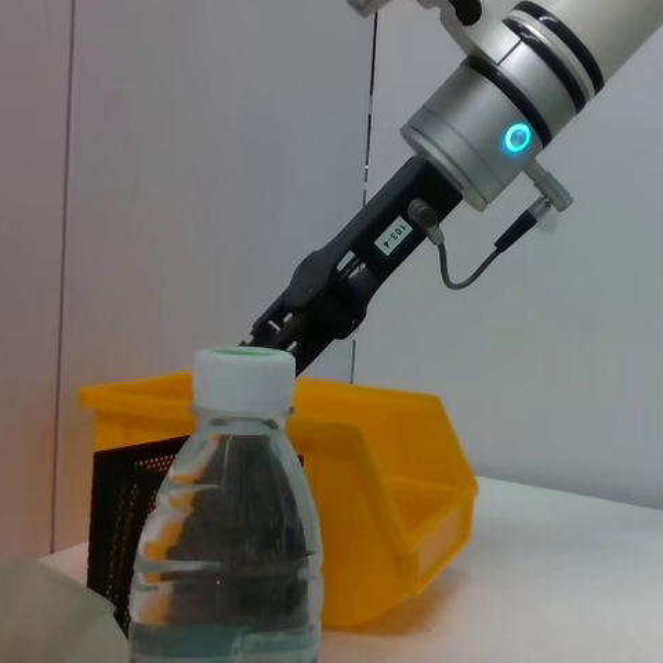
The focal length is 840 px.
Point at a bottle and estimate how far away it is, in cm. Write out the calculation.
Pixel: (228, 525)
Endpoints: (155, 504), (315, 504)
Span in pixels = 315 - 155 = 160 px
True span ≈ 5.0 cm
Distance = focal length · true span / span in pixels = 840 · 5.0 / 160 = 26.2 cm
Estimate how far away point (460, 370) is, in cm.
90.7
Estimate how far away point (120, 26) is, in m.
0.591
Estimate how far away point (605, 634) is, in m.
0.517
